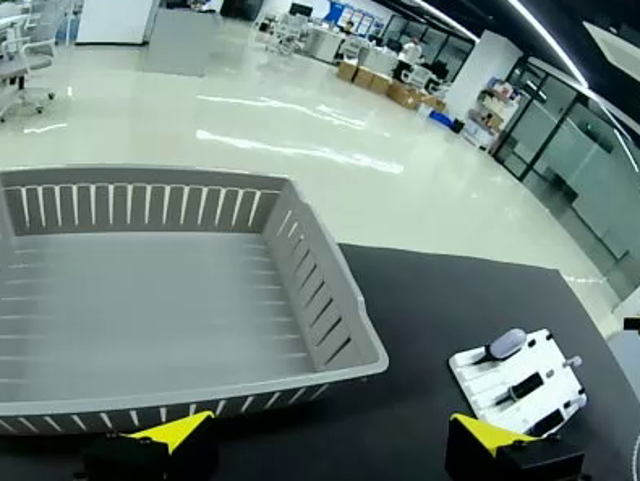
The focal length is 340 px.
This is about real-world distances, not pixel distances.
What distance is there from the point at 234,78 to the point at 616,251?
5374mm

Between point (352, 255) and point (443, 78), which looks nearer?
point (352, 255)

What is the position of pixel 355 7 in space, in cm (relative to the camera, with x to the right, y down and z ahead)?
(60.3, -475.9, 569.1)

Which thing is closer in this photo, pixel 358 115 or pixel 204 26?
pixel 204 26

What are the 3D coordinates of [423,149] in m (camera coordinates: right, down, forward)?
(1.212, -1.117, 3.872)

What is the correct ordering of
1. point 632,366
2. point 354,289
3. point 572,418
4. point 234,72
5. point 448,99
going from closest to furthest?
point 354,289 < point 572,418 < point 632,366 < point 234,72 < point 448,99

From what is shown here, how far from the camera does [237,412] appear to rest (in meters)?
0.222

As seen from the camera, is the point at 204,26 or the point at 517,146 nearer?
the point at 204,26

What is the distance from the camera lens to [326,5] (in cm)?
559.2

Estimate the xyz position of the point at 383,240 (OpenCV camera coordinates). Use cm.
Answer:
(36.4, -0.3, 196.1)

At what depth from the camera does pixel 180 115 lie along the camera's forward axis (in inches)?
93.98

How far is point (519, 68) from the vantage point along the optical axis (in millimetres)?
5128

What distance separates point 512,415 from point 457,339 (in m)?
0.125

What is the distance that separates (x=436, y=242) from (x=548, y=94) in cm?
473.7

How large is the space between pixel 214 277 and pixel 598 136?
5759 mm

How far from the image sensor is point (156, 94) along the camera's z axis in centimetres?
257.1

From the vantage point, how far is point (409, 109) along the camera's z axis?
5.401m

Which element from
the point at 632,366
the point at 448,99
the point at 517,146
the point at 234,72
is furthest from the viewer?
the point at 448,99

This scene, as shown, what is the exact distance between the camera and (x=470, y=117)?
5.644m

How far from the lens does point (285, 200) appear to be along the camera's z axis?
1.248 feet

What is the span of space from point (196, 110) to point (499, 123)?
510.3cm

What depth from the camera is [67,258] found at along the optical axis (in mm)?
273

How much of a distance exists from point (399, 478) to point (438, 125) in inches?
231.56
